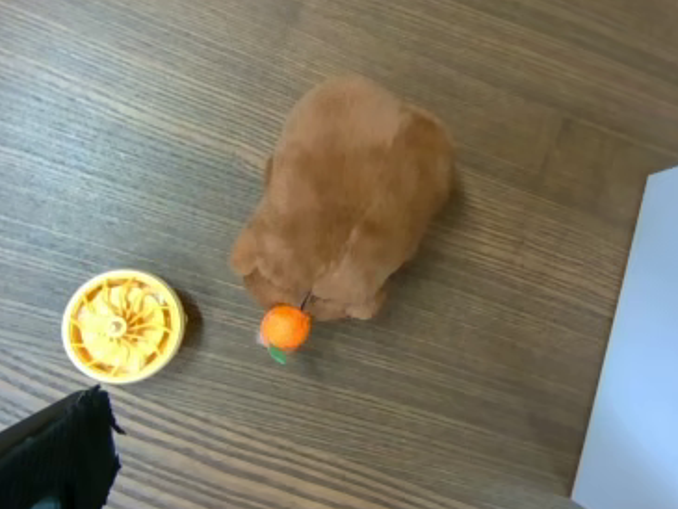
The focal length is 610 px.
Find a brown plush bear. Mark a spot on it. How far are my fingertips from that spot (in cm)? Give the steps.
Where the fingertips would meet: at (400, 421), depth: about 9.5 cm
Brown plush bear: at (361, 162), depth: about 23.7 cm
Ahead = object depth - fingertip depth = 23.7 - 9.5 = 14.2 cm
Right of the fingertips: about -1.7 cm
Down from the fingertips: about -5.2 cm
Distance = sqrt(ahead^2 + right^2 + down^2) = sqrt(14.2^2 + (-1.7)^2 + (-5.2)^2) = 15.2 cm
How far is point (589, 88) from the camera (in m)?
0.362
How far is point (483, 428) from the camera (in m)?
0.320
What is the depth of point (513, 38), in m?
0.357
